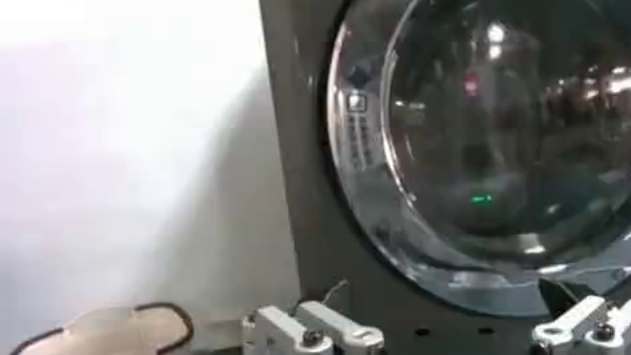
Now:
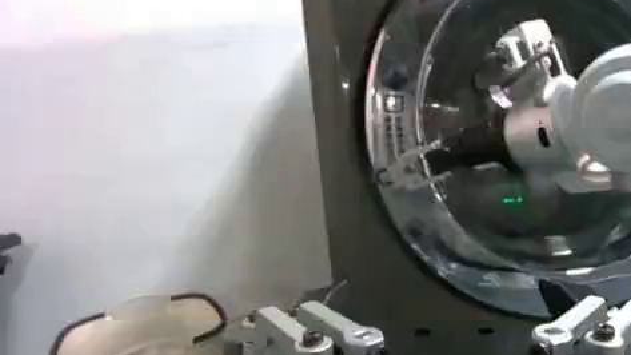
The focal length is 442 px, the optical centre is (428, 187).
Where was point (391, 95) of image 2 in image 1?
[354, 94]
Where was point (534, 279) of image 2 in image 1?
[505, 278]
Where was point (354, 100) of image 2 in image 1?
[316, 99]
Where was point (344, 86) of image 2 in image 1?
[306, 84]
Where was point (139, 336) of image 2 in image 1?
[99, 352]
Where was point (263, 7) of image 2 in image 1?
[223, 3]
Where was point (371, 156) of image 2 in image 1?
[335, 158]
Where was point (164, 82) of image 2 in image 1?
[120, 83]
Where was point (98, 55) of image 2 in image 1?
[44, 55]
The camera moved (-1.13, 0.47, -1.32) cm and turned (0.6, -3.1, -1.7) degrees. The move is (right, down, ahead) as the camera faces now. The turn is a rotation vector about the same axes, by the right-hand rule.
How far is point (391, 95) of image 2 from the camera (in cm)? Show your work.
Same point in image 1: (354, 94)
Lens distortion: small
With the camera's turn undone = (354, 94) rotated by (-0.6, 3.1, 1.7) degrees = (381, 98)
Parallax in x = 381 - 391 = -10 px
Pixels from centre = 381 - 428 = -47 px
Depth = (focal length * move right - pixels from centre * move ahead) / parallax = (442 * (-1.13) - (-47) * (-1.32)) / (-10) = (-499.46 - 62.04) / (-10) = -561.5 / (-10) = 56.1 cm
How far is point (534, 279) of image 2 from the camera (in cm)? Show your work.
Same point in image 1: (505, 278)
Lens distortion: small
With the camera's turn undone = (505, 278) rotated by (-0.6, 3.1, 1.7) degrees = (527, 286)
Parallax in x = 527 - 534 = -7 px, too small to triangulate
Depth: about 58.1 cm
